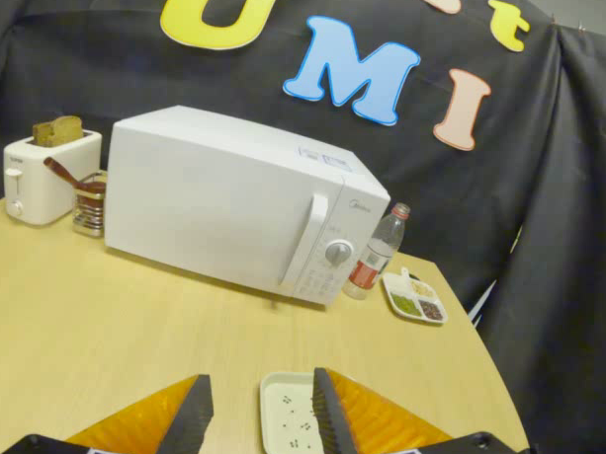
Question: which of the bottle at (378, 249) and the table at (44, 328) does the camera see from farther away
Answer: the bottle

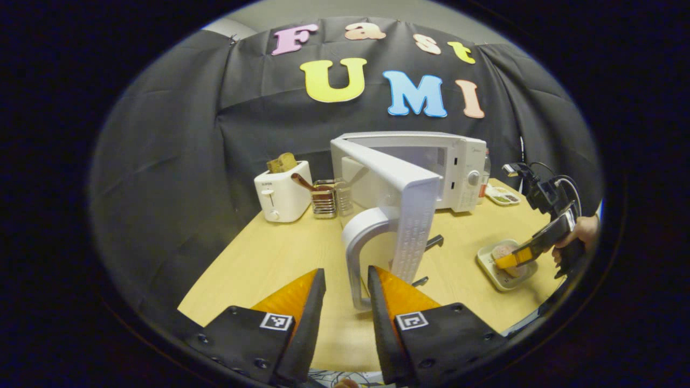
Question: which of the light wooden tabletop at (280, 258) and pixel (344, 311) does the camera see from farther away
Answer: the light wooden tabletop at (280, 258)

